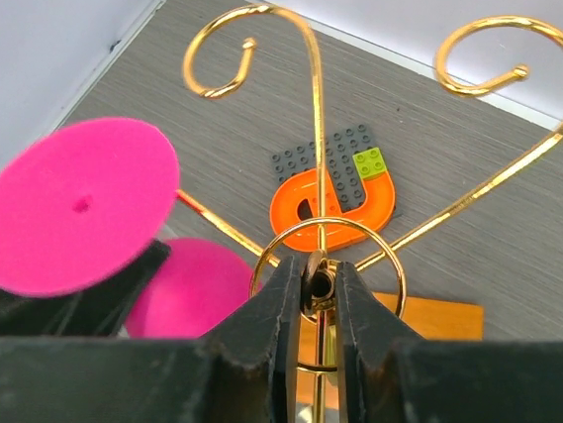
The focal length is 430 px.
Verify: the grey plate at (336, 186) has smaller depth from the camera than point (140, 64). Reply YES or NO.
YES.
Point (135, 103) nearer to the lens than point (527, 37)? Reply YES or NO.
NO.
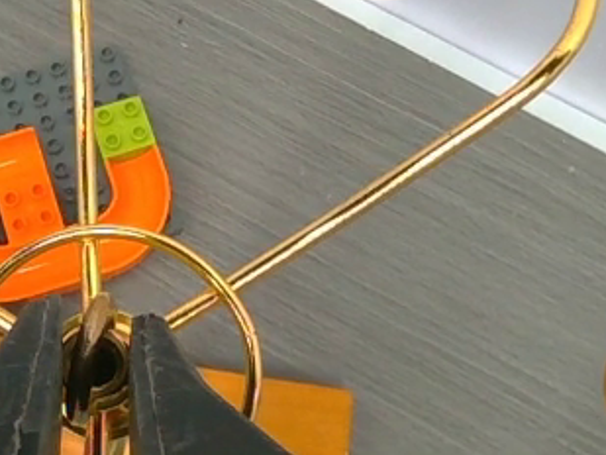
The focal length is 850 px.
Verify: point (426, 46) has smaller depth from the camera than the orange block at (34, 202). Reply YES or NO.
NO.
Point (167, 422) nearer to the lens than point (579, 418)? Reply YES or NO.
YES.
